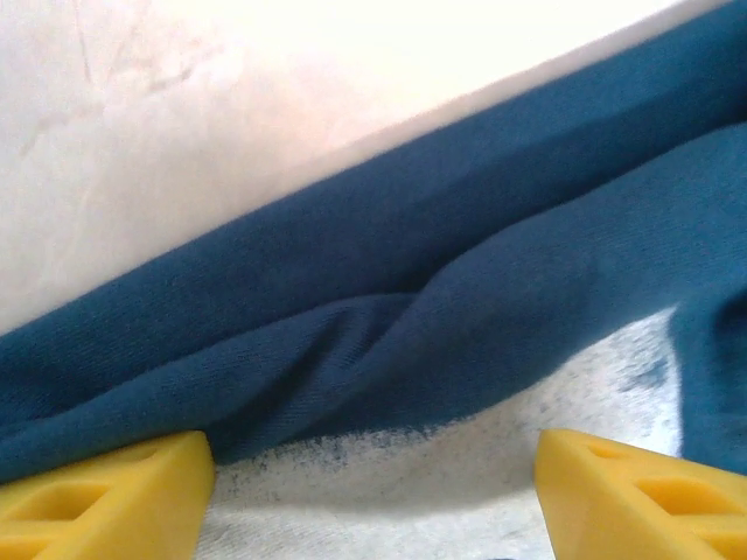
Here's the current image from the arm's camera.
To center the gripper on the t-shirt at (467, 280), go left or right? Answer: Right, judging by the image.
From the fingertips, how far forward (along the gripper axis) is the t-shirt at (467, 280)? Answer: Roughly 0.4 inches ahead of the tips.
